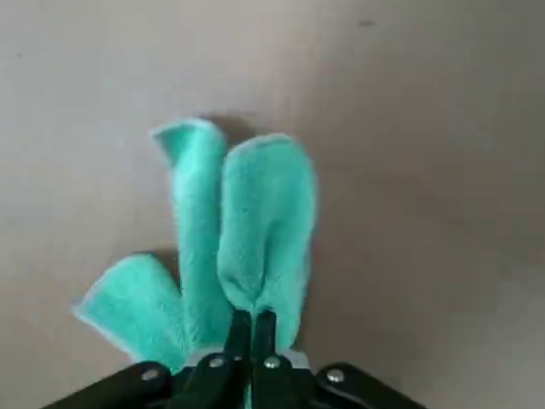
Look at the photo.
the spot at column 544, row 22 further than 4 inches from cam yes
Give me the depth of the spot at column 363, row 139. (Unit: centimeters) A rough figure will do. 21 centimeters
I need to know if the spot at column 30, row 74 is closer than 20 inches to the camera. yes
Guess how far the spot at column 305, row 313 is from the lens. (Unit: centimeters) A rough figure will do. 24 centimeters
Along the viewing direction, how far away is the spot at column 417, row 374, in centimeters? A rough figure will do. 24 centimeters
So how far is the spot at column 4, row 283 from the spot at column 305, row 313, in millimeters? 203 millimeters
